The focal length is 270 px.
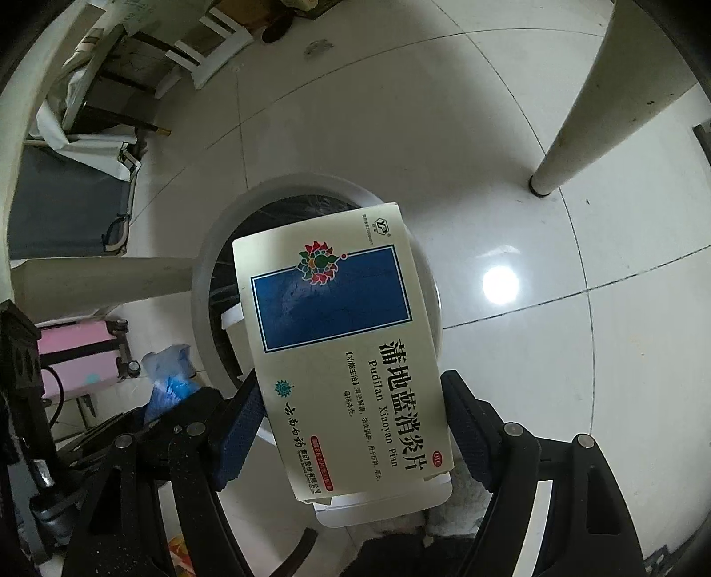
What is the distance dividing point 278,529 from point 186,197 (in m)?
0.925

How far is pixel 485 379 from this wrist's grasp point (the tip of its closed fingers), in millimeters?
325

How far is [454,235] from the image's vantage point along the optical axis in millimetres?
374

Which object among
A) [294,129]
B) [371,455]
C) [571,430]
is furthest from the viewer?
[294,129]

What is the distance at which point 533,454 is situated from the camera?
0.189 feet

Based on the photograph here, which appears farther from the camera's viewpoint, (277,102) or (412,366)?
(277,102)

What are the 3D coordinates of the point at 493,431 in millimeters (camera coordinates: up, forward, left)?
(-42, 73, -45)

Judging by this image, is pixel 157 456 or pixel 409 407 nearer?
pixel 157 456

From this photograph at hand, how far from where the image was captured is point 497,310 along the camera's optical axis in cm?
36.0

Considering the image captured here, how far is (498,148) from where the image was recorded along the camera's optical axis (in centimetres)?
33.1

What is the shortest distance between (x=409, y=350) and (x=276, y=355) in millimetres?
52

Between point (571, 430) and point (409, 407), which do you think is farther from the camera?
point (571, 430)

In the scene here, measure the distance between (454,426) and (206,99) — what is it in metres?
0.896

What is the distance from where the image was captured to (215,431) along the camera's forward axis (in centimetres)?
7.3

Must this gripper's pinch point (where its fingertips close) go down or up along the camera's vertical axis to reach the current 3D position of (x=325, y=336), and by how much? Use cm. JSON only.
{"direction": "up", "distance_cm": 2.3}

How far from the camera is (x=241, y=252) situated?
0.108m

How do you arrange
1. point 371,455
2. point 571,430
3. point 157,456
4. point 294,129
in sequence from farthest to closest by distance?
point 294,129, point 571,430, point 371,455, point 157,456

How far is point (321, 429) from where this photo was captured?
0.341ft

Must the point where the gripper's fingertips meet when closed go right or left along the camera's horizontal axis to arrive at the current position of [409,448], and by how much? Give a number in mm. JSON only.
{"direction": "right", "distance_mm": 23}

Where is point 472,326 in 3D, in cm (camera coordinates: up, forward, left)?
(-3.8, 37.5, -17.3)

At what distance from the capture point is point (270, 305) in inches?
4.09

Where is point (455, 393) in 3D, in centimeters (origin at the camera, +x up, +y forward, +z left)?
(-3.6, 9.8, -4.0)

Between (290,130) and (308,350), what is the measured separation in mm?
492

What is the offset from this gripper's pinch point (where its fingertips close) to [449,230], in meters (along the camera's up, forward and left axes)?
(0.139, 0.246, -0.138)

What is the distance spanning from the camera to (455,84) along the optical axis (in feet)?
1.085

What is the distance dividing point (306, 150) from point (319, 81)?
6.61 inches

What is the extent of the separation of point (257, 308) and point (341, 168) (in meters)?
0.385
